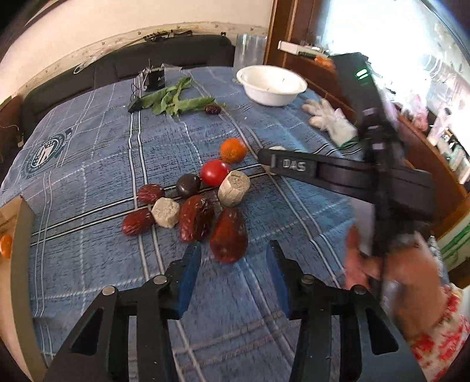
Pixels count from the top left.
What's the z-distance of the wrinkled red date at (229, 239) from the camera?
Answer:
0.135 m or so.
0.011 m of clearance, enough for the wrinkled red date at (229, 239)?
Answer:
nope
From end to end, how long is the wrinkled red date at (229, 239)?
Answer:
0.045 m end to end.
